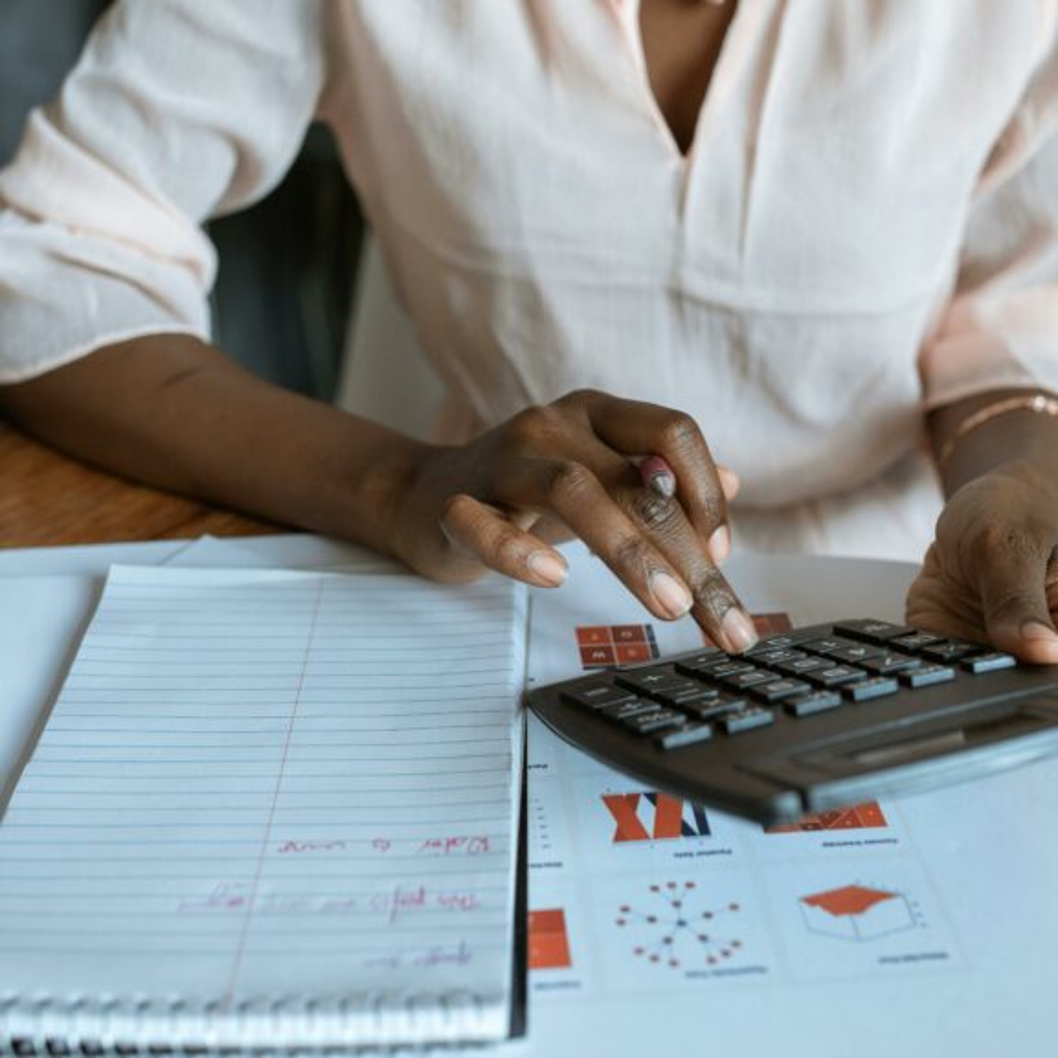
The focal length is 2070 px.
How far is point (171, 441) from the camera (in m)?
0.616
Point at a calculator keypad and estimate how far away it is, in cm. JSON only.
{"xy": [776, 682], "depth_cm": 46.3}
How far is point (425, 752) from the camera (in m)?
0.475
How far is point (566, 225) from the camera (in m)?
0.670
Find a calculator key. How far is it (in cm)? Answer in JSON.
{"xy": [871, 630], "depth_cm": 50.1}
